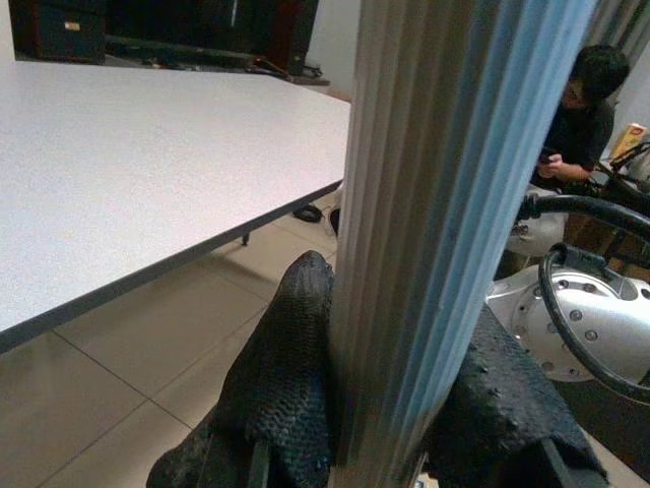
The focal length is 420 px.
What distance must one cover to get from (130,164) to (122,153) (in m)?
0.037

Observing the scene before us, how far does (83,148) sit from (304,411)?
0.562m

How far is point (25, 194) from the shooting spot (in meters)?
0.383

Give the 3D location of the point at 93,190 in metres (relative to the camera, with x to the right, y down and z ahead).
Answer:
(-0.248, -0.056, 0.423)

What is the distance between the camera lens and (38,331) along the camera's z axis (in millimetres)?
266

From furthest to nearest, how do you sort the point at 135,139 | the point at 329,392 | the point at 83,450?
the point at 83,450, the point at 135,139, the point at 329,392

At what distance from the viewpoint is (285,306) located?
0.072 metres

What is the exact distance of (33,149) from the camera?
46.5cm

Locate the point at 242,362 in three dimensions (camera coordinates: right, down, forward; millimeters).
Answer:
(-14, 19, 64)

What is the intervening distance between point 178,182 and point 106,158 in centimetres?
9.7

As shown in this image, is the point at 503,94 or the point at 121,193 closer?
the point at 503,94

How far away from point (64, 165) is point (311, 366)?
0.503 metres

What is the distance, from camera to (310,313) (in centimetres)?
7.0

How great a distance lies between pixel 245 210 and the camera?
47.7 centimetres

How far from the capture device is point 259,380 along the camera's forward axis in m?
0.058

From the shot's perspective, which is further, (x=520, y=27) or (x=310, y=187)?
(x=310, y=187)

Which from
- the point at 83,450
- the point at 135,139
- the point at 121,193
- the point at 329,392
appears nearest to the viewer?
the point at 329,392

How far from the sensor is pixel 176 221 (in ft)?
1.362

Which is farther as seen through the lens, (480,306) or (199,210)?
(199,210)

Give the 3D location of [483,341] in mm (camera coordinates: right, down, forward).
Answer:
(24, 15, 65)

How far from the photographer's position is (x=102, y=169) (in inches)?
18.50

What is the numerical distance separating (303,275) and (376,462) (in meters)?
0.035

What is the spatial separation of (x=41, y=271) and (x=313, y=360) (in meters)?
0.319
